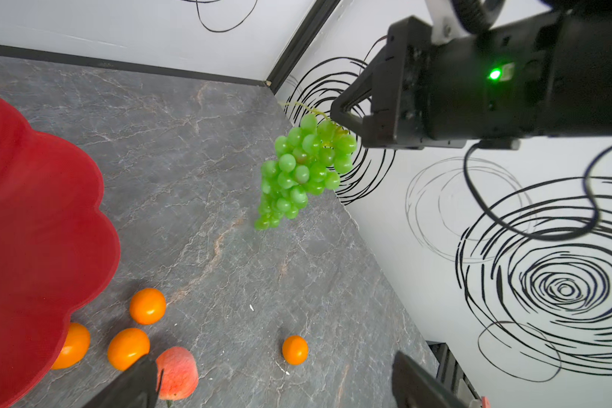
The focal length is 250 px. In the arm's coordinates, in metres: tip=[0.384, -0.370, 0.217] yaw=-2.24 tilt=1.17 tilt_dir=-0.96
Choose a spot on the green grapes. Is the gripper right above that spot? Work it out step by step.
Green grapes: pixel (302, 172)
Spot straight below the gripper: (144, 394)
Error right in the image ≈ 0.072 m
Error up in the image ≈ 0.178 m
Image right, in the arm's axes = (cos(yaw), sin(yaw)) = (cos(-2.24), sin(-2.24)) = (-0.620, -0.784)
Image up, in the arm's axes = (-sin(yaw), cos(yaw)) = (0.784, -0.620)
Move = error right × image right + error up × image up = 0.072 × (-0.620, -0.784) + 0.178 × (0.784, -0.620) = (0.095, -0.167) m
New position = tip + move = (0.384, -0.370) + (0.095, -0.167) = (0.479, -0.537) m
Distance to move = √(0.095² + (-0.167)²) = 0.192 m
Lined up (within 0.02 m)? 0.192 ≥ 0.02, so no
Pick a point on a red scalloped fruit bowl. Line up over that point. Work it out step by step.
Red scalloped fruit bowl: pixel (14, 226)
Spot straight below the gripper: (144, 394)
Error right in the image ≈ -0.144 m
Error up in the image ≈ 0.116 m
Image right, in the arm's axes = (cos(yaw), sin(yaw)) = (cos(-2.24), sin(-2.24)) = (-0.620, -0.784)
Image up, in the arm's axes = (-sin(yaw), cos(yaw)) = (0.784, -0.620)
Move = error right × image right + error up × image up = -0.144 × (-0.620, -0.784) + 0.116 × (0.784, -0.620) = (0.180, 0.041) m
New position = tip + move = (0.384, -0.370) + (0.180, 0.041) = (0.564, -0.329) m
Distance to move = √(0.180² + 0.041²) = 0.185 m
Lined up already (within 0.02 m)? 0.185 ≥ 0.02, so no
